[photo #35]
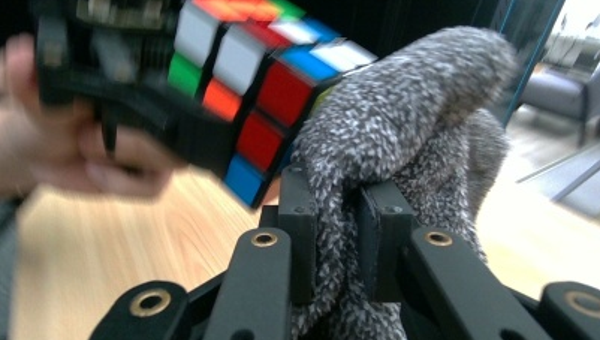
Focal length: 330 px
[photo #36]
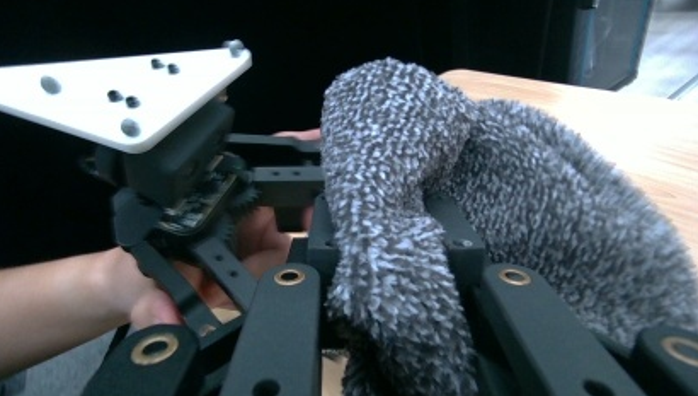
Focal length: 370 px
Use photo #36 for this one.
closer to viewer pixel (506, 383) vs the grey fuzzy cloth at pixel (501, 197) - Pixel (506, 383).
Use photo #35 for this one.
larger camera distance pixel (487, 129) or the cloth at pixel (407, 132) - Pixel (487, 129).
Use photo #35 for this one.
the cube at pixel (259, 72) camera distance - 4 inches.
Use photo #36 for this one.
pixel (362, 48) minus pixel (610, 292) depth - 44 inches.
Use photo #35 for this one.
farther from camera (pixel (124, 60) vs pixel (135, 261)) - Pixel (135, 261).
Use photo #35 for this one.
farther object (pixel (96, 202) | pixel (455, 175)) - Pixel (96, 202).
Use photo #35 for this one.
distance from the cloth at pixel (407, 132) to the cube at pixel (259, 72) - 2 inches.
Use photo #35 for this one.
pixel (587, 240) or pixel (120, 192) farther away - Pixel (587, 240).
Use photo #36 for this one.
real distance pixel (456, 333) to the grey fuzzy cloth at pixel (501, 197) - 2 inches.
